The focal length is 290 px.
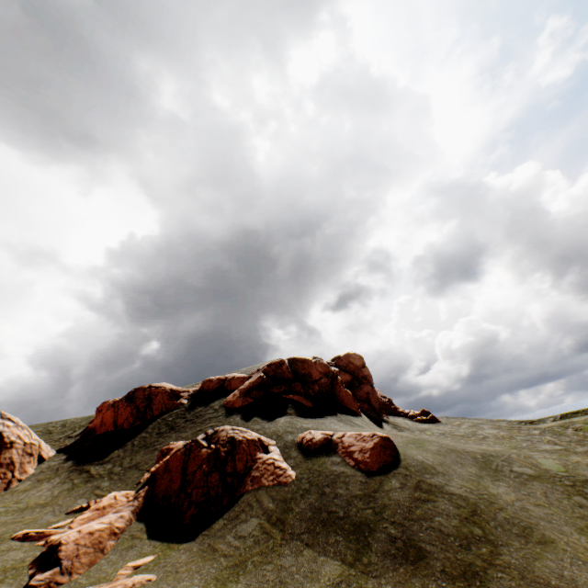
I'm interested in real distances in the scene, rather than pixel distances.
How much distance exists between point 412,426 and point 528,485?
55.6 feet

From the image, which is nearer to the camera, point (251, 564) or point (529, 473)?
point (251, 564)

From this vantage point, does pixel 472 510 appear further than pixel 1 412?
No

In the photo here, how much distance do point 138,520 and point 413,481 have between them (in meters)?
11.7

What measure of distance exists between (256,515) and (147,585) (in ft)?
13.2

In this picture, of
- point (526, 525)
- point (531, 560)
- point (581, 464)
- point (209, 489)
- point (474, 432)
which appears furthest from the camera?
point (474, 432)

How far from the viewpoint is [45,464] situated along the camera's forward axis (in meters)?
19.7

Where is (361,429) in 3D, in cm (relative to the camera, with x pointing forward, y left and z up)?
(1928, -443, -889)

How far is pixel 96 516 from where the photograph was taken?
42.6 feet

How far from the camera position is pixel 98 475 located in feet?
56.9

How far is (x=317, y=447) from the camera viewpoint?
50.1 feet

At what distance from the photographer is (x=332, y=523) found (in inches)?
422

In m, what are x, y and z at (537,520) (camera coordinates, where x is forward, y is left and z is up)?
(10.51, -8.72, -8.09)

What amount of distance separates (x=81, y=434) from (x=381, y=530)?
26909mm

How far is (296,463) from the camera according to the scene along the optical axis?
1444 cm

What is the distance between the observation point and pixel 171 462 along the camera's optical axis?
15.0 m

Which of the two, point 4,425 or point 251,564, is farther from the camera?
point 4,425

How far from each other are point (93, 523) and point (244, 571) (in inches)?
256

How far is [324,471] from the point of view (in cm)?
1353

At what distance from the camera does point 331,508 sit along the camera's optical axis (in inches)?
447

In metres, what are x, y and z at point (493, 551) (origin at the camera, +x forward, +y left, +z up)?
(9.04, -6.14, -7.92)

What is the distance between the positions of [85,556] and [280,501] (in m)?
6.90

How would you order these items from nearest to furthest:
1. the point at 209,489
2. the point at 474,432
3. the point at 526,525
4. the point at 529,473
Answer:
the point at 526,525 → the point at 209,489 → the point at 529,473 → the point at 474,432
